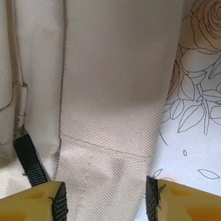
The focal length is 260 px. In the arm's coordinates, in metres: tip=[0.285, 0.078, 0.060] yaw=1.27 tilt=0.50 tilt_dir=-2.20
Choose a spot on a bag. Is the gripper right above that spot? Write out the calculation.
Bag: pixel (108, 65)
Spot straight below the gripper: (141, 148)
Offset right in the picture ≈ -0.014 m
Offset up in the picture ≈ 0.040 m
Picture right, in the arm's axes = (cos(yaw), sin(yaw)) = (cos(1.27), sin(1.27)) = (0.296, 0.955)
Picture up, in the arm's axes = (-sin(yaw), cos(yaw)) = (-0.955, 0.296)
Move = offset right * picture right + offset up * picture up = -0.014 * (0.296, 0.955) + 0.040 * (-0.955, 0.296) = (-0.042, -0.002) m
Goal = tip + move = (0.285, 0.078) + (-0.042, -0.002) = (0.243, 0.076) m
Distance to move = sqrt((-0.042)^2 + (-0.002)^2) = 0.042 m
Lined up (within 0.02 m)? 0.042 >= 0.02, so no
